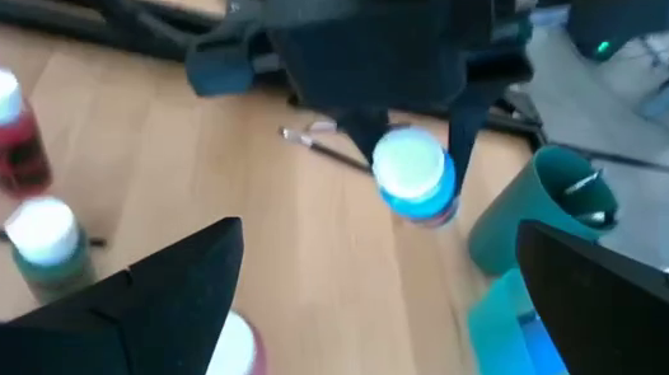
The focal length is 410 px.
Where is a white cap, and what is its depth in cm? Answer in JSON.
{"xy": [40, 226], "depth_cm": 19.9}
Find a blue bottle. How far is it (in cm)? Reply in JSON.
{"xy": [413, 164], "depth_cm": 15.3}
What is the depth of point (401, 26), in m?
0.093
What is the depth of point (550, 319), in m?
0.092
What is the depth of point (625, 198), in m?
2.117
